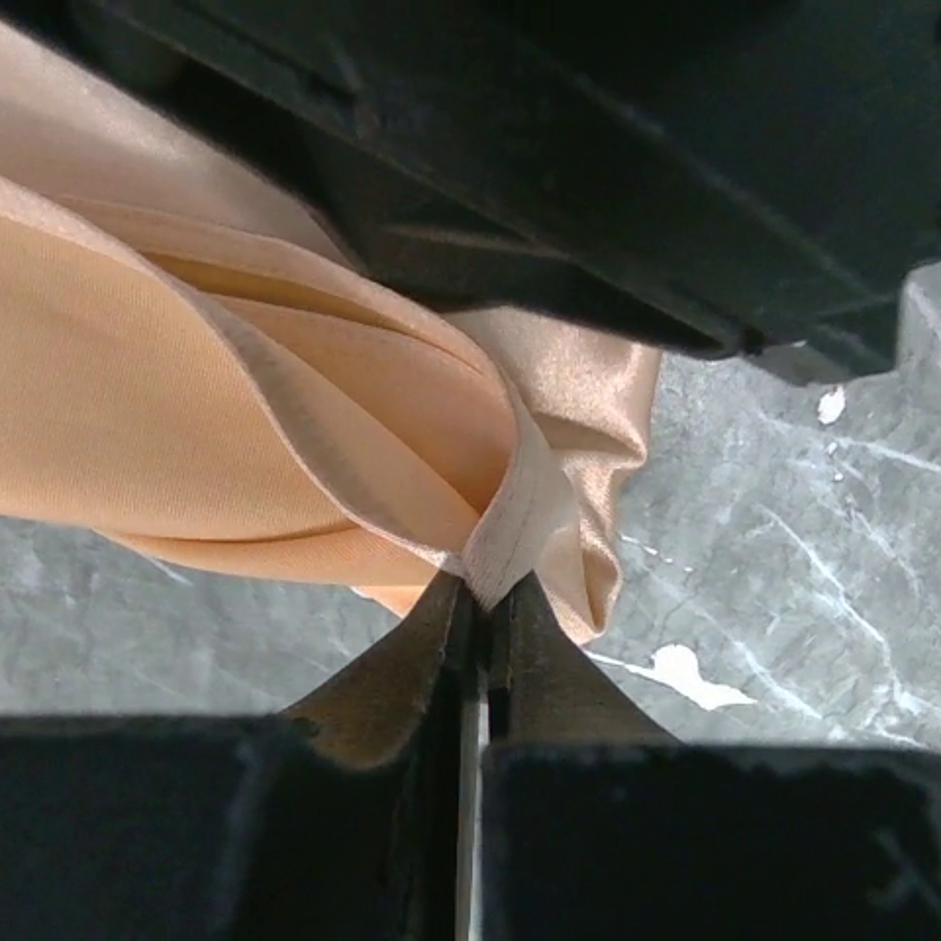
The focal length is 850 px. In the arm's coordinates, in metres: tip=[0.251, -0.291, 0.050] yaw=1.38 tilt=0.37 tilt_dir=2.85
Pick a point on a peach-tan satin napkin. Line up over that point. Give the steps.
Peach-tan satin napkin: at (44, 328)
Where the gripper would land: (494, 527)
Offset right in the image ≈ -0.082 m
Offset up in the image ≈ 0.036 m
Image right, in the arm's axes = (cos(yaw), sin(yaw)) = (cos(1.38), sin(1.38)) = (0.190, 0.982)
Image up, in the arm's axes = (-sin(yaw), cos(yaw)) = (-0.982, 0.190)
Move = offset right × image right + offset up × image up = -0.082 × (0.190, 0.982) + 0.036 × (-0.982, 0.190) = (-0.051, -0.074) m
Target = tip + move = (0.251, -0.291) + (-0.051, -0.074) = (0.200, -0.365) m
Length of the move = √((-0.051)² + (-0.074)²) = 0.090 m
Lined up already (within 0.02 m)? 0.090 ≥ 0.02, so no
